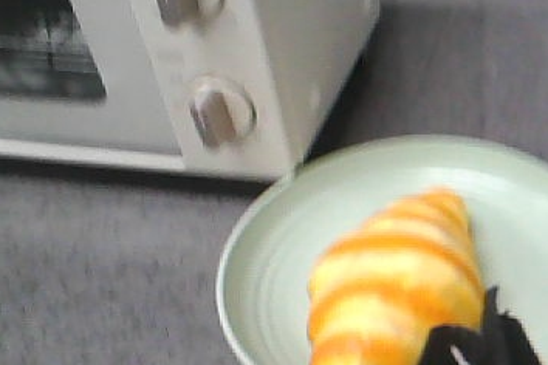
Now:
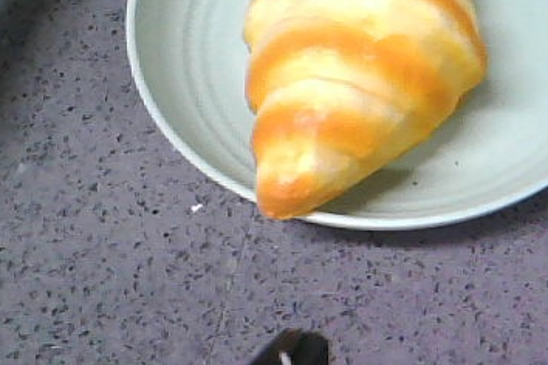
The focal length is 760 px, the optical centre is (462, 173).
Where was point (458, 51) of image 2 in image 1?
[466, 297]
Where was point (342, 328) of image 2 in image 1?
out of view
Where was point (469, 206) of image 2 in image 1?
out of view
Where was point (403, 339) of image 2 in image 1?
out of view
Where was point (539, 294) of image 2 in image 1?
out of view
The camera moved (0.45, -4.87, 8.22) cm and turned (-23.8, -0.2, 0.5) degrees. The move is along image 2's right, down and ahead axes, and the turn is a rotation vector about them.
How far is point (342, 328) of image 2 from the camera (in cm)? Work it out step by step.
Same point in image 1: out of view, so can't triangulate
Estimated depth ≈ 25.5 cm
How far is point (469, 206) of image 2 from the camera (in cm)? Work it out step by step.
Same point in image 1: out of view, so can't triangulate
Estimated depth ≈ 24.5 cm
